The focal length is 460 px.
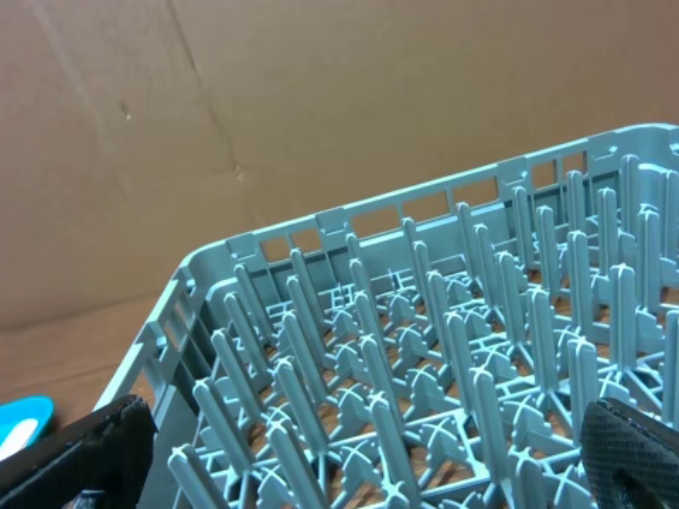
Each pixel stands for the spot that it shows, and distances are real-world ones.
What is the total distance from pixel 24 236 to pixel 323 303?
444 millimetres

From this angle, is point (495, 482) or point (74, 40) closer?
point (495, 482)

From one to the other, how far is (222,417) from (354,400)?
0.085m

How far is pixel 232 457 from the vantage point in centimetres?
29.5

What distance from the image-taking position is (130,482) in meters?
0.090

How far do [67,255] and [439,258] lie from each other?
511 millimetres

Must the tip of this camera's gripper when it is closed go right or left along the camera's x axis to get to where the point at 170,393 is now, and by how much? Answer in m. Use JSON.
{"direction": "left", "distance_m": 0.126}

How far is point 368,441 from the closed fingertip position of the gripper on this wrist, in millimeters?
208

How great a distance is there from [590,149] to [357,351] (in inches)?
12.01

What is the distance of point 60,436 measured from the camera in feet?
0.246

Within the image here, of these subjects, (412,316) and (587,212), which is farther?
(587,212)

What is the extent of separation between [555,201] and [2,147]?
0.654 meters

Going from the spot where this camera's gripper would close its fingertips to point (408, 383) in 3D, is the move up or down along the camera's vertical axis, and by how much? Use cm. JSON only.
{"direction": "down", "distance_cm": 5.7}

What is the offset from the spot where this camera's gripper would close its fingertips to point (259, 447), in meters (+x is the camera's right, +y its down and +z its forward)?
(-0.062, 0.104, 0.237)

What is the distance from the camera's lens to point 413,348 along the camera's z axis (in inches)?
14.30

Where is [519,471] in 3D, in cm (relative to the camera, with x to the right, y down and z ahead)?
(9.2, 11.1, 22.8)

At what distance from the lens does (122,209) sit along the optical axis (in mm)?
618

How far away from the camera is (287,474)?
0.228 meters

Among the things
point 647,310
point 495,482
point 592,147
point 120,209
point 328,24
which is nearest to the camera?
point 495,482

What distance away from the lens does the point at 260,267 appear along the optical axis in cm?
46.9

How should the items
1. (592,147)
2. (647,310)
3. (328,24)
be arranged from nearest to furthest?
1. (647,310)
2. (592,147)
3. (328,24)

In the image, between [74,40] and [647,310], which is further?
[74,40]

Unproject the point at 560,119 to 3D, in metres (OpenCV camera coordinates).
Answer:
(0.277, -0.169, 0.554)

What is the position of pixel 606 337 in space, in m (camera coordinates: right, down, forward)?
(0.201, 0.062, 0.333)

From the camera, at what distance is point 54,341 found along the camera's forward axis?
63.0 centimetres

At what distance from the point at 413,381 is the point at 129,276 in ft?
1.626

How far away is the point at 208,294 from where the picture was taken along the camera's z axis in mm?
459
